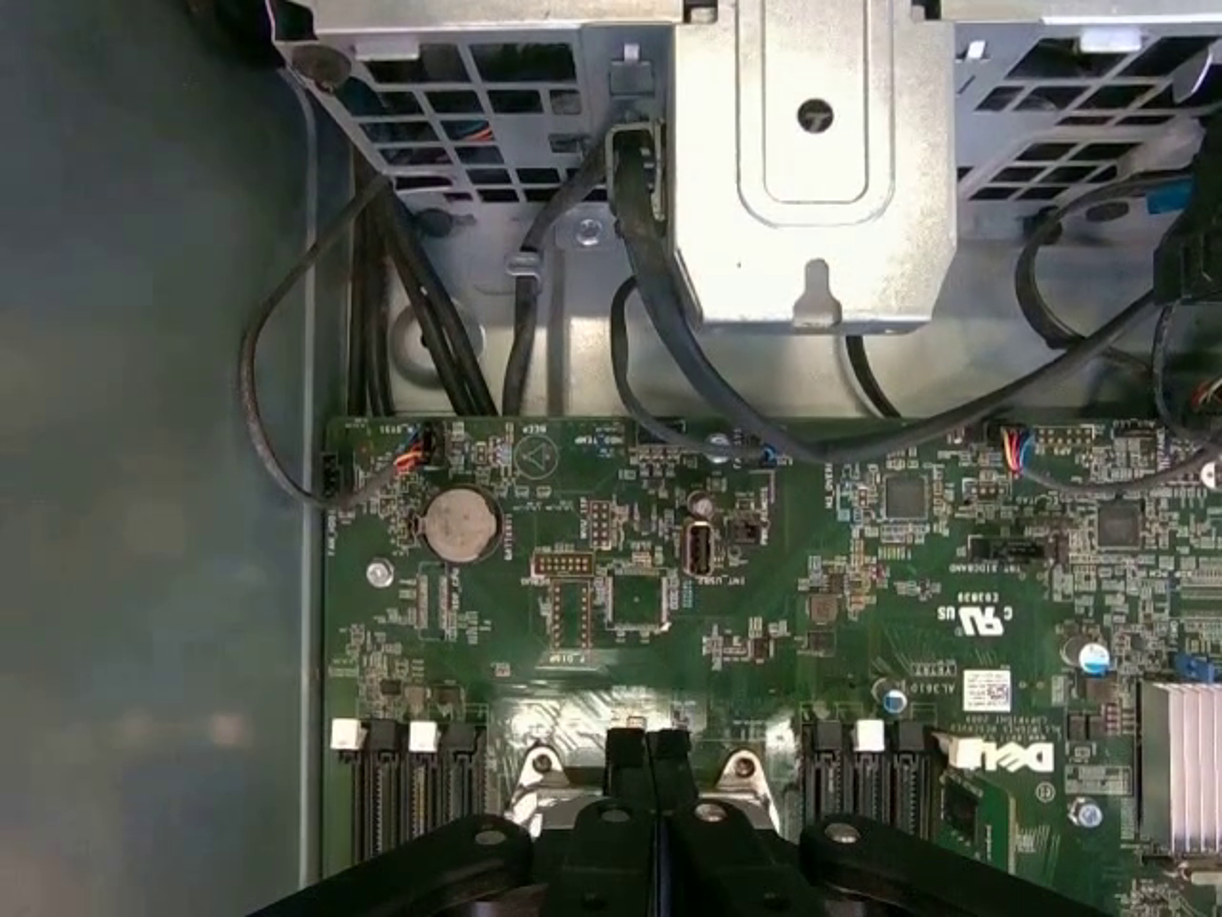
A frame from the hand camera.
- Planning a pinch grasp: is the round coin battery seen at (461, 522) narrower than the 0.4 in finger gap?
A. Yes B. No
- B
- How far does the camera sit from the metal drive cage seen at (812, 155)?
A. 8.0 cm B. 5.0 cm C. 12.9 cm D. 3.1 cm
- C
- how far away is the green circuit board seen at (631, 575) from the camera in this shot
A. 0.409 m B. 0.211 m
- B
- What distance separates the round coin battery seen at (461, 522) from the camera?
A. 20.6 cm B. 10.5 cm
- A
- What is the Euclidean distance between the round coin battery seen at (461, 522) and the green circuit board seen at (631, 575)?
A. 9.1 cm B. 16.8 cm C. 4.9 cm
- C
